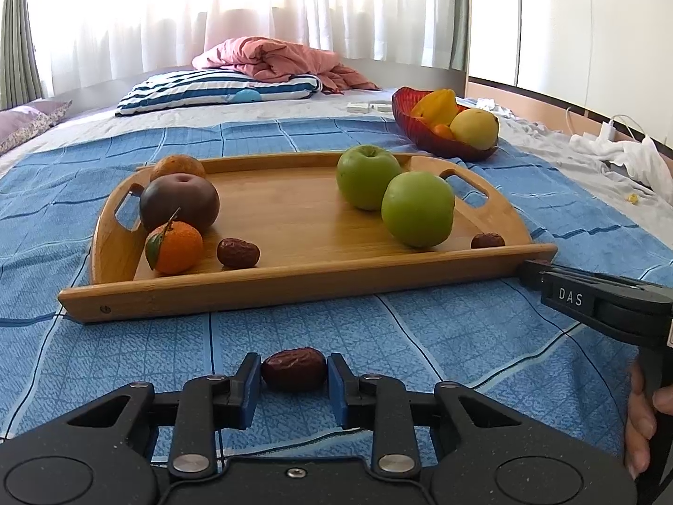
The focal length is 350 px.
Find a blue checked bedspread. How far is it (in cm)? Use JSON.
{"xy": [63, 357], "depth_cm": 16.9}
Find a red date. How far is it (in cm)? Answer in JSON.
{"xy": [294, 369], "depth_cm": 14.9}
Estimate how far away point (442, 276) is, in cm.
22.8
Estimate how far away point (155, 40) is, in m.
1.265
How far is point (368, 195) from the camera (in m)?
0.292
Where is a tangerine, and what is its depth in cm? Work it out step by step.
Position in the image: (176, 247)
Opposite edges: (148, 263), (200, 233)
Span in the image = sqrt((200 - 148)^2 + (263 - 233)^2) = 60 px
Real span: about 4.1 cm
Depth = focal length * real span / span in the image = 350 * 4.1 / 60 = 23.9 cm
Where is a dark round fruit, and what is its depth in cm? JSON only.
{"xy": [179, 202], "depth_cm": 24.6}
